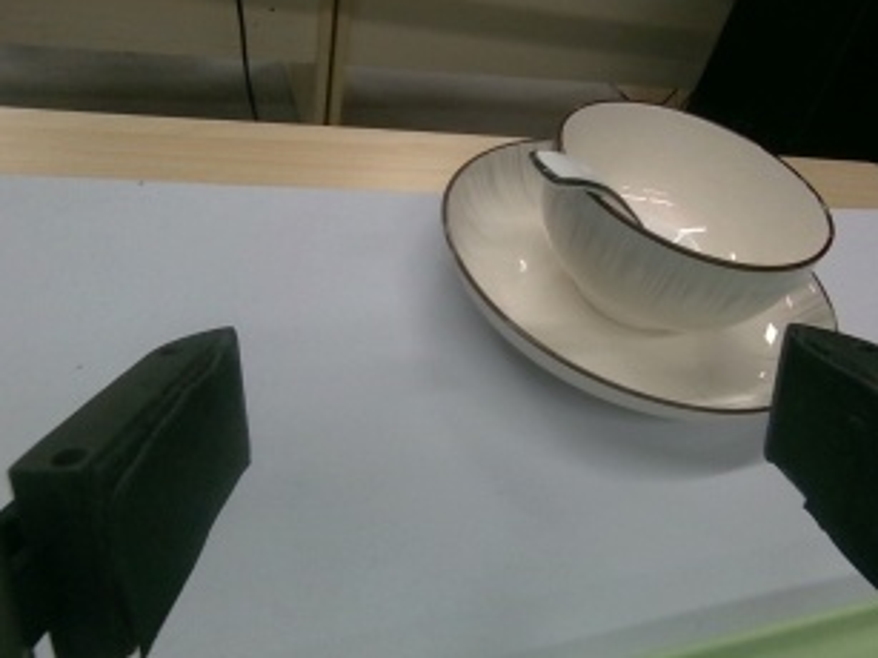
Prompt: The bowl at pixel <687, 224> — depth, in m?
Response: 0.286 m

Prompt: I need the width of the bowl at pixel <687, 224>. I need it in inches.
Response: 4.5 in

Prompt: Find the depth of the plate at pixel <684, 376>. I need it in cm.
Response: 26.0 cm

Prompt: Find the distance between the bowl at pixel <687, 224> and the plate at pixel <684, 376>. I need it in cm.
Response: 7.4 cm

